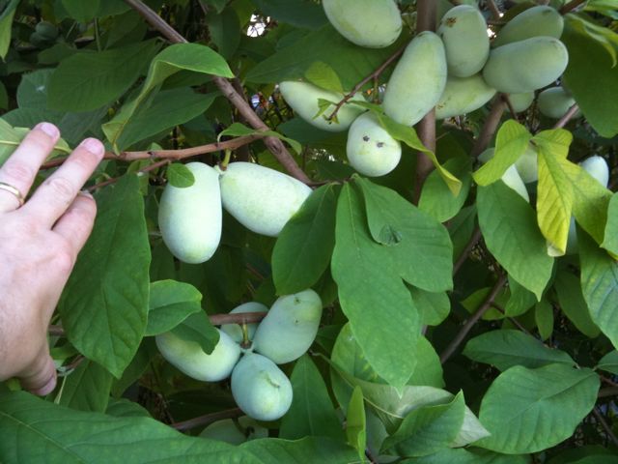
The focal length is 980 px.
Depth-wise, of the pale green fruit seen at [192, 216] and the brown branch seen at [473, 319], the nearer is the pale green fruit.
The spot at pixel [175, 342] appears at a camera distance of 94.1 centimetres.
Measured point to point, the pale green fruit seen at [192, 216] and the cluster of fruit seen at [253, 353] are 17.2 centimetres apart.
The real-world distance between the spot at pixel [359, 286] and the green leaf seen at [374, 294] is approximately 1.5 centimetres.
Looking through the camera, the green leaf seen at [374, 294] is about 88.4 centimetres away.
